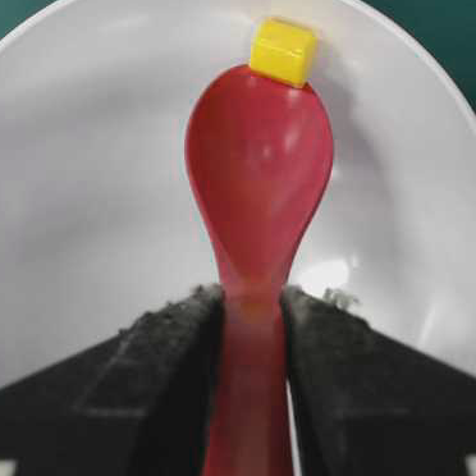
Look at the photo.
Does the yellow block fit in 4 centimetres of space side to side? yes
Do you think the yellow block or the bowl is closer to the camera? yellow block
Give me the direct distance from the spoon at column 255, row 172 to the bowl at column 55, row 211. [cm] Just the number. 7.8
